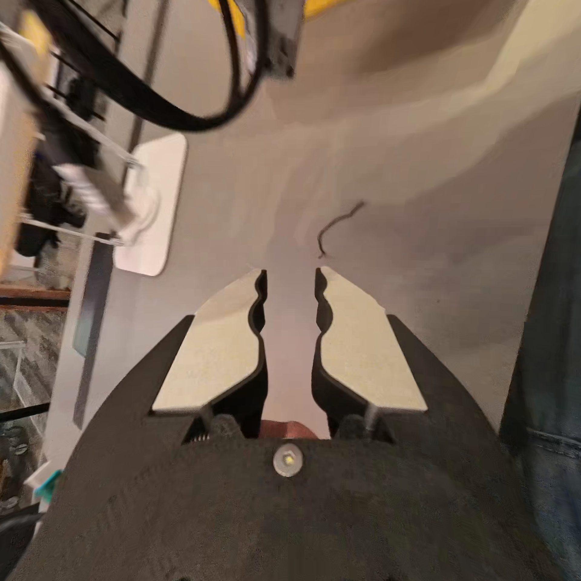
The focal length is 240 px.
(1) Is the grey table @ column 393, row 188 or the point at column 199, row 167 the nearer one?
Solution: grey table @ column 393, row 188
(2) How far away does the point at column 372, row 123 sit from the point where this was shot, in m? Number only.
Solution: 0.219
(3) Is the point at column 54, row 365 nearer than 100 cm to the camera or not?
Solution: No.
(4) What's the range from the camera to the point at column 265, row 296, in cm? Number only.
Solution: 12.4
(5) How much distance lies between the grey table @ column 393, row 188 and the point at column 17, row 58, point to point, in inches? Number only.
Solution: 15.2
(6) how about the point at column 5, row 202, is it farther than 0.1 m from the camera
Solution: Yes.
